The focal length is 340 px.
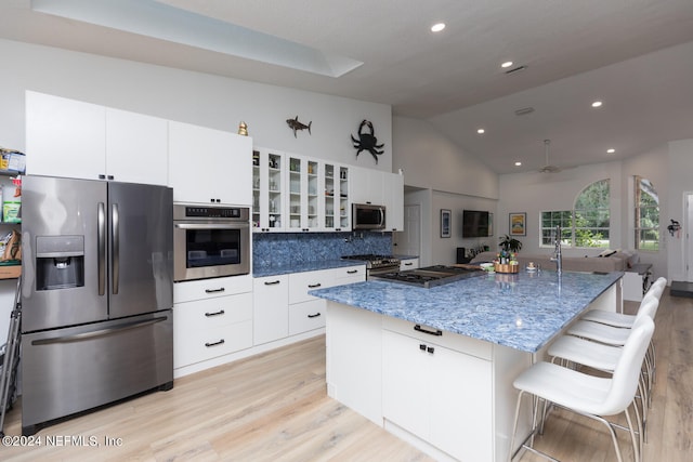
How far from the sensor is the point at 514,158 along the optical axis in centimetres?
870

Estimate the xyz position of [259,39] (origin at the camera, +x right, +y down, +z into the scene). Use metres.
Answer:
(-0.90, -1.98, 3.47)

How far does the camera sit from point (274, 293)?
3.47 metres

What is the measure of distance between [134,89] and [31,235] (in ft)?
5.79

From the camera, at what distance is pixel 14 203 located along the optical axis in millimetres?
2350

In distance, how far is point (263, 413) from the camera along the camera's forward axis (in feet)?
7.54

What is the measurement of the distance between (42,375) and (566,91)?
7.29m

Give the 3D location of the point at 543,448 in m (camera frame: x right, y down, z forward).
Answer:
(1.14, 1.26, 1.94)

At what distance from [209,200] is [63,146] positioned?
106 centimetres

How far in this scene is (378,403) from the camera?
2.12 m

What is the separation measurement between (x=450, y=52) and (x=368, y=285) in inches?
112

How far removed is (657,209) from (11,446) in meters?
10.7

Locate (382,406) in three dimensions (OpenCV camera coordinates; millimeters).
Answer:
(227, 1095, 2094)

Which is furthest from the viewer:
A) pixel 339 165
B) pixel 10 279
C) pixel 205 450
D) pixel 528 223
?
pixel 528 223

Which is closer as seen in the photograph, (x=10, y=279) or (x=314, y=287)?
(x=10, y=279)

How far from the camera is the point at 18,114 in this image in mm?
2605

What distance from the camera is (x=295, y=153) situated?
14.3 feet

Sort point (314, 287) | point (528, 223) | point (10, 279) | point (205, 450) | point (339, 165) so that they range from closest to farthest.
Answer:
point (205, 450) < point (10, 279) < point (314, 287) < point (339, 165) < point (528, 223)

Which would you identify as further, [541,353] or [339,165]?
[339,165]

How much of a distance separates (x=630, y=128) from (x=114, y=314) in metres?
8.75

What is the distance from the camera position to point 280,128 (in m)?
4.28

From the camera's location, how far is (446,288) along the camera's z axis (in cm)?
233

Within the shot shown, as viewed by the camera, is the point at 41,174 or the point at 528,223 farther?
the point at 528,223
